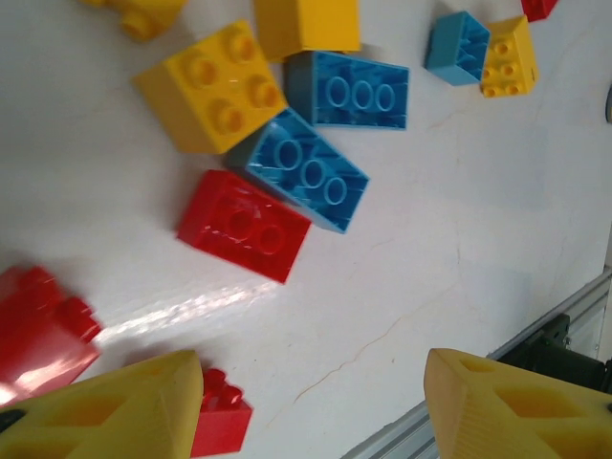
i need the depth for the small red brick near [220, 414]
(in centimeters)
14.8 centimeters.
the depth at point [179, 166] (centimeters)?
15.2 centimeters.
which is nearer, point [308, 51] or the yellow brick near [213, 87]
The yellow brick near [213, 87].
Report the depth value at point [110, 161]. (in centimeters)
13.7 centimeters.
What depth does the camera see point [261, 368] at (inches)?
7.8 inches.
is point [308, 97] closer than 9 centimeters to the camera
No.
